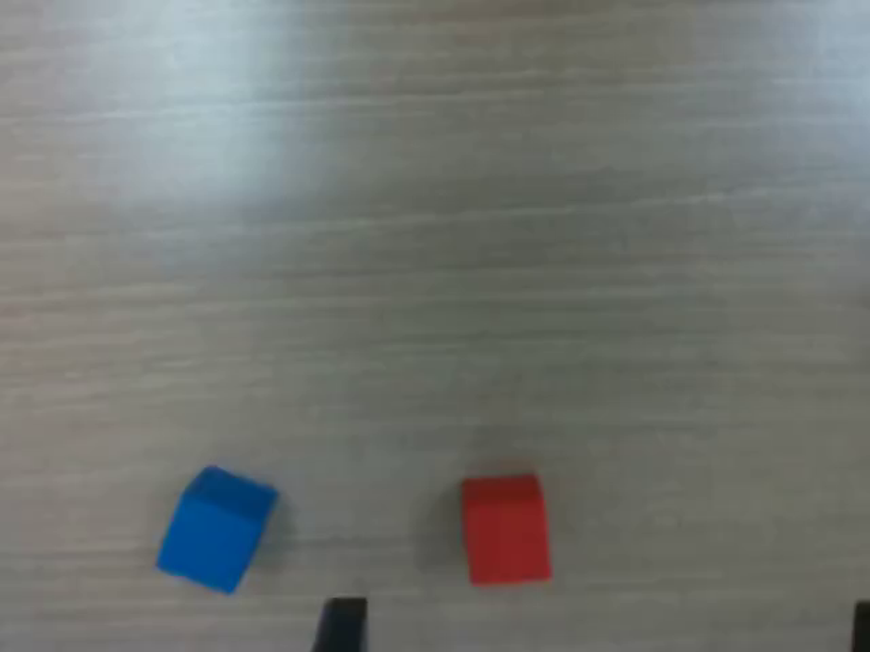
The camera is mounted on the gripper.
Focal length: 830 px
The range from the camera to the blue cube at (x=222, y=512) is 25.0 centimeters.
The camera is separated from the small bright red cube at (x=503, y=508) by 25.0 centimeters.
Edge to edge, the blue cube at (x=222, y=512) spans 2.6 centimeters.
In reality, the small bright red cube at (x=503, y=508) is 2.5 centimeters wide.
